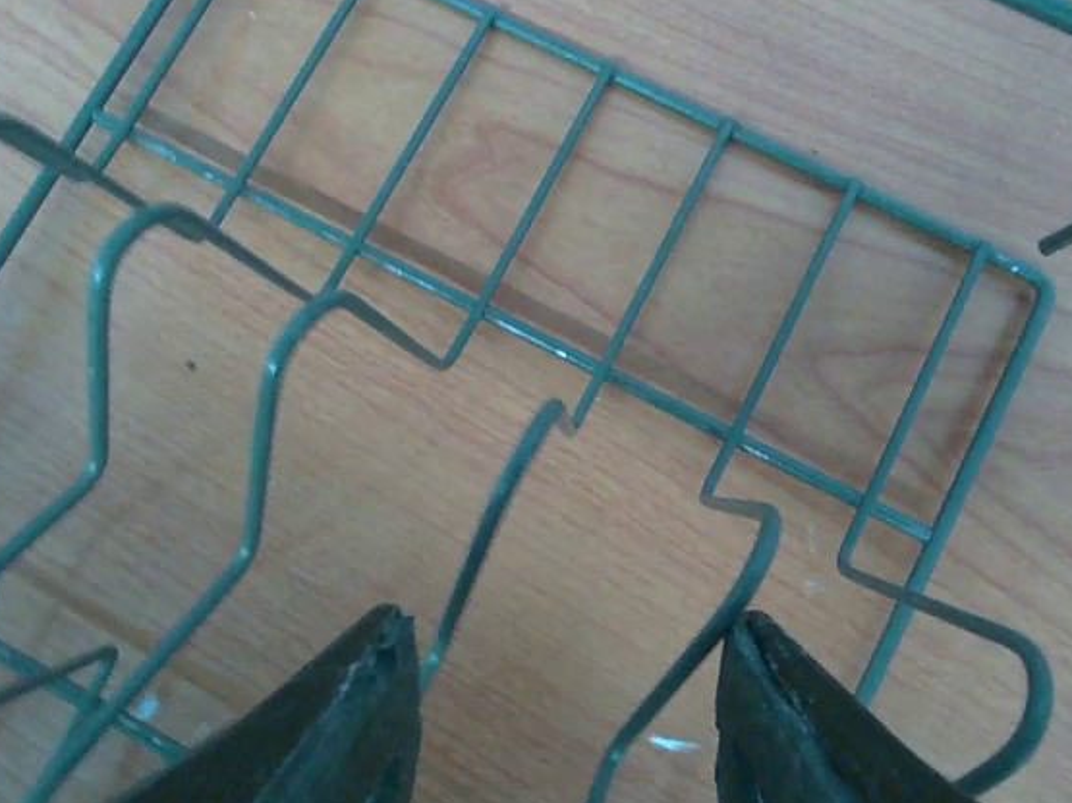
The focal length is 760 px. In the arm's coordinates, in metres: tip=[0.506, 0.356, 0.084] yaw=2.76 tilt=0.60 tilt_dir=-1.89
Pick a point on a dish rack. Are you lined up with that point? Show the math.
Dish rack: at (101, 705)
Going straight down, the gripper lands at: (589, 566)
Gap right in the image: about -0.109 m
Gap up in the image: about -0.032 m
Image right, in the arm's axes = (cos(yaw), sin(yaw)) = (cos(2.76), sin(2.76)) = (-0.928, 0.372)
Image up, in the arm's axes = (-sin(yaw), cos(yaw)) = (-0.372, -0.928)
Move = gap right * image right + gap up * image up = -0.109 * (-0.928, 0.372) + (-0.032) * (-0.372, -0.928) = (0.113, -0.011) m
New position = tip + move = (0.506, 0.356) + (0.113, -0.011) = (0.619, 0.345) m
Length of the move = sqrt(0.113^2 + (-0.011)^2) = 0.114 m
Lined up (within 0.02 m)? 0.114 >= 0.02, so no
